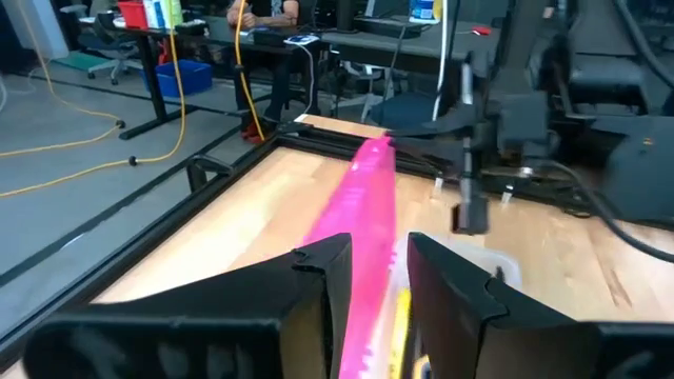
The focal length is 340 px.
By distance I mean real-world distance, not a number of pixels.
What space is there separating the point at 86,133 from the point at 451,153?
2.997 m

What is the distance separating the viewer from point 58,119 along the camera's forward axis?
105.88 inches

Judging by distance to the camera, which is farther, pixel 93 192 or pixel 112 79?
pixel 112 79

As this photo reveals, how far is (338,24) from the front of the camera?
0.939 meters

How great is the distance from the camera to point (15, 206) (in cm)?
176.8

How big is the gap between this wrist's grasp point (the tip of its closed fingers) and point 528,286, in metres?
0.366

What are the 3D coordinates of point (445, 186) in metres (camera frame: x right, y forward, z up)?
(0.178, 0.575, 0.010)

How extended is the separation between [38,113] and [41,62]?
1362 mm

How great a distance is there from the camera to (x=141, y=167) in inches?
84.78

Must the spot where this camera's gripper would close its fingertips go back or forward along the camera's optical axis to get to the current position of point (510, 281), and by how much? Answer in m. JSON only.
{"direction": "forward", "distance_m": 0.292}

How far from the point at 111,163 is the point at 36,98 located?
1.633 metres

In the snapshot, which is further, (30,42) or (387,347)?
(30,42)

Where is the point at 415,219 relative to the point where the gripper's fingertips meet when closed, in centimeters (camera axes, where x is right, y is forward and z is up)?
(9.9, 38.5, -1.9)

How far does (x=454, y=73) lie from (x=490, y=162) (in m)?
0.567

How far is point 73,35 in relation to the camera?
12.062 feet

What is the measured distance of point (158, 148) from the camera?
2382 mm

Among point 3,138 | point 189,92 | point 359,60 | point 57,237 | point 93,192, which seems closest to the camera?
point 359,60

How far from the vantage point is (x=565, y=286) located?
39.9 cm

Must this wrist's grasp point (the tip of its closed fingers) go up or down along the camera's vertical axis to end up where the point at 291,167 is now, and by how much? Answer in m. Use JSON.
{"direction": "up", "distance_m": 0.063}

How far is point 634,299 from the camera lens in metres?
0.389

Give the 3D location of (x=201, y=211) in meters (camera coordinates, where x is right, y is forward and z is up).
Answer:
(-0.196, 0.482, -0.026)

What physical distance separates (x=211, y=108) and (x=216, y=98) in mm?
297

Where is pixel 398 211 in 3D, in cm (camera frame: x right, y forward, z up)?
(8.7, 50.8, -2.7)

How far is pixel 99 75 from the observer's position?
3.502m

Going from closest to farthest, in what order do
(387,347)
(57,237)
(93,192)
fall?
1. (387,347)
2. (57,237)
3. (93,192)

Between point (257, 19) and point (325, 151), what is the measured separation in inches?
64.82

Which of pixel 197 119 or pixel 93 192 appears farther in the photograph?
pixel 197 119
